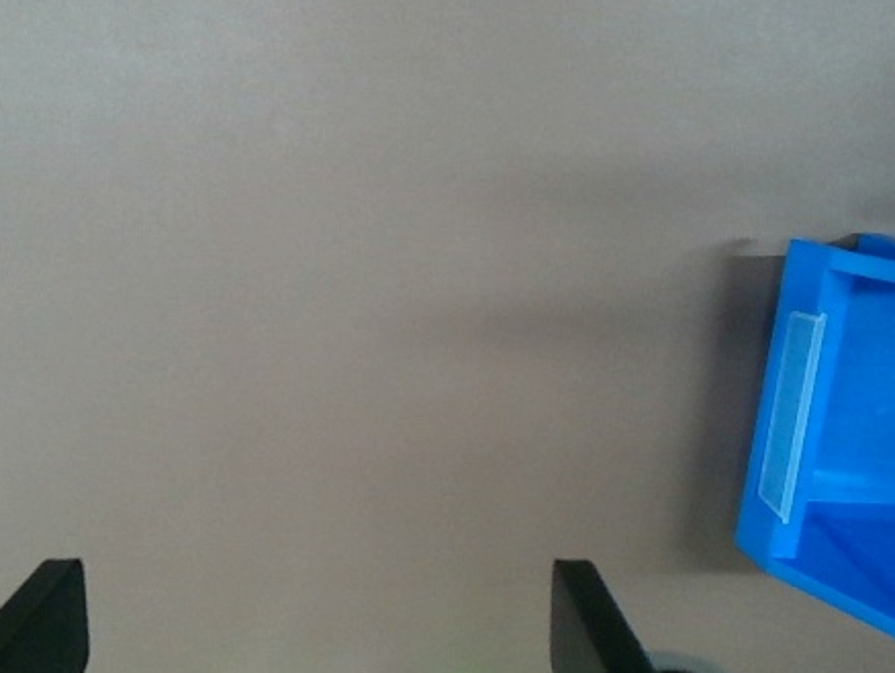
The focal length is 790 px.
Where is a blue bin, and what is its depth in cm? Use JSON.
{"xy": [879, 504], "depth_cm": 64.3}
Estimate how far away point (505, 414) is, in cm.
63.0
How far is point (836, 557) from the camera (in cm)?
58.9
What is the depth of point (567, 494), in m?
0.647
